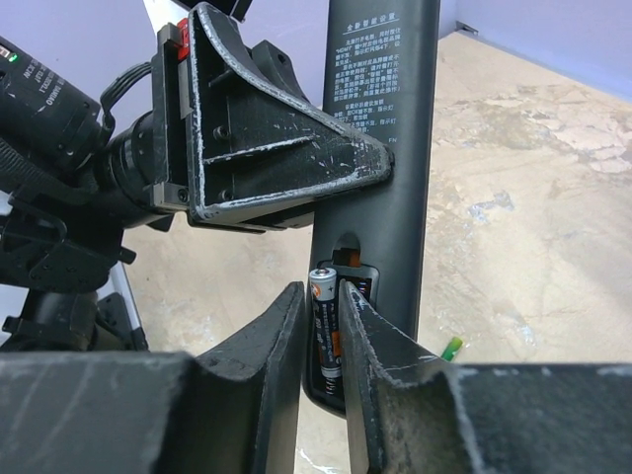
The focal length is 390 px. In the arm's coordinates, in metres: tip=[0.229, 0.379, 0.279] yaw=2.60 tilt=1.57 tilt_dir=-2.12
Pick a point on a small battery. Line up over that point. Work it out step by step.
Small battery: pixel (323, 278)
Where the gripper would land: (320, 289)
Gap right in the picture ≈ 0.003 m
Gap up in the picture ≈ -0.001 m
Picture right, in the arm's axes = (cos(yaw), sin(yaw)) = (cos(2.60), sin(2.60)) = (-0.857, 0.516)
Picture up, in the arm's axes = (-sin(yaw), cos(yaw)) = (-0.516, -0.857)
Move = gap right · picture right + gap up · picture up = 0.003 · (-0.857, 0.516) + (-0.001) · (-0.516, -0.857) = (-0.002, 0.002) m
Target = tip + move = (0.229, 0.379) + (-0.002, 0.002) = (0.227, 0.381) m
Length of the move = √((-0.002)² + 0.002²) = 0.003 m
Already lined up (within 0.02 m)? 0.003 < 0.02, so yes
